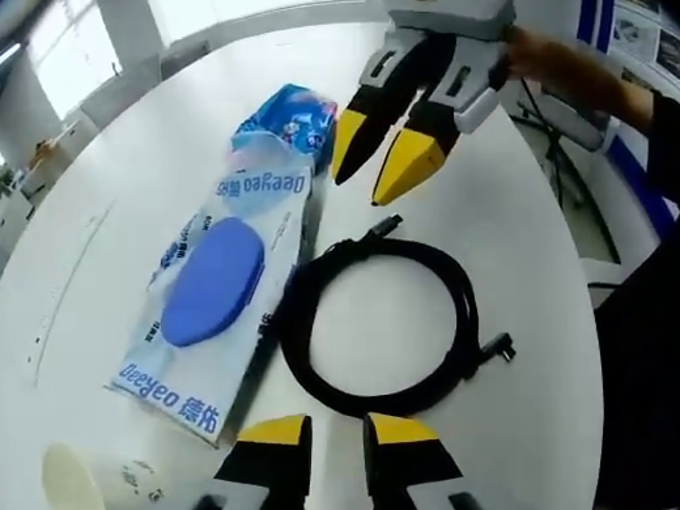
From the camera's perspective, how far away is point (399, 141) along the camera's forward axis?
136mm

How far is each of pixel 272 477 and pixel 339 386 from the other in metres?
0.10

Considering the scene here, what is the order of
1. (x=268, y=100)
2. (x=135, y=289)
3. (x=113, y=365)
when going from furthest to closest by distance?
1. (x=268, y=100)
2. (x=135, y=289)
3. (x=113, y=365)

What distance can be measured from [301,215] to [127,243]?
216 mm

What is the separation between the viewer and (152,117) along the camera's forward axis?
20.52 inches

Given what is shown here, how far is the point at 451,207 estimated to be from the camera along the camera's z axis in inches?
8.80

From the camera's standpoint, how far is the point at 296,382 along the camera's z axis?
0.499ft

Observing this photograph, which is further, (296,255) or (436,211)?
(436,211)

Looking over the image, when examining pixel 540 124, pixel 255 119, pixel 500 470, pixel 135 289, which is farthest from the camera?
pixel 540 124

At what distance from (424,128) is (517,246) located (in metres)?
0.13

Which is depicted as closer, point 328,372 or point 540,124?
point 328,372

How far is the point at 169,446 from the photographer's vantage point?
0.417 feet

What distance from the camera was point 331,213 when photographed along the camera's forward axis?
229 millimetres

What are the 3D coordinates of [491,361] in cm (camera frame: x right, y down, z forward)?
(9.6, 6.5, 14.7)

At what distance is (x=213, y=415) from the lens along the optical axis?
5.03 inches

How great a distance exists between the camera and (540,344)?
0.483 feet

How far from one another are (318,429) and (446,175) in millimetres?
240

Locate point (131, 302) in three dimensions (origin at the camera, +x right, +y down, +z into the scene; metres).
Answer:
(-0.191, 0.037, 0.198)

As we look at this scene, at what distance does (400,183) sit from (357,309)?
0.278ft

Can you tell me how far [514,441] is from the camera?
0.11 m

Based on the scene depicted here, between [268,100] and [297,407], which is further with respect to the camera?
[268,100]

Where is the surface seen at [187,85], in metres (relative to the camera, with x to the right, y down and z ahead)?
(-0.464, -0.539, 0.643)

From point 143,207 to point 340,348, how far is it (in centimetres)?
29.8
